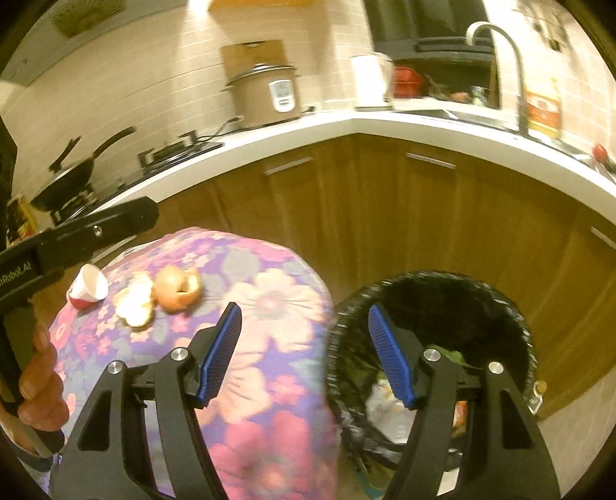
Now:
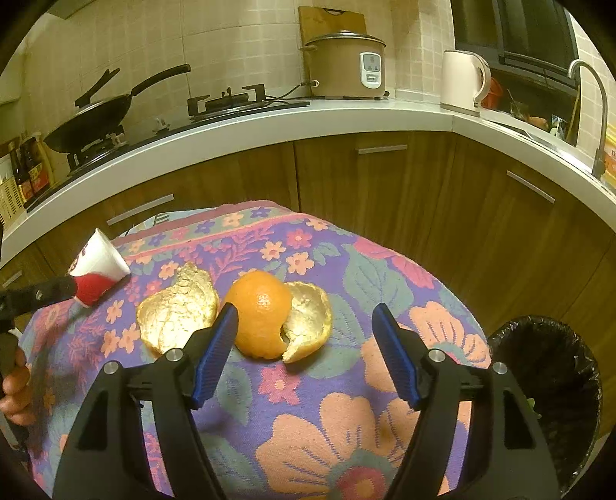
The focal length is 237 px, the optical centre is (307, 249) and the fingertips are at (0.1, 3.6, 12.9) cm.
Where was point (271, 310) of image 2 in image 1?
[172, 282]
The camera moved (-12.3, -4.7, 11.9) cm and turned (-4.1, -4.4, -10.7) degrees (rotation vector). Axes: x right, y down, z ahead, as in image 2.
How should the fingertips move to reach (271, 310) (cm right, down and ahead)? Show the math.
Match in image 1: (172, 282)
Lens distortion: too large to triangulate
Depth ≈ 14.4 cm
Right of the camera = (x - centre x) × depth / focal length = (271 - 307) × 14.4 / 237 = -2.2 cm
Down from the camera = (y - centre y) × depth / focal length = (310 - 249) × 14.4 / 237 = 3.7 cm
From the fingertips = (right, down, depth) - fingertips = (-2.2, 3.7, 14.4) - (0.1, 3.6, 12.9) = (-2.3, 0.1, 1.5) cm
If I closed now, would that point be between the fingertips? maybe
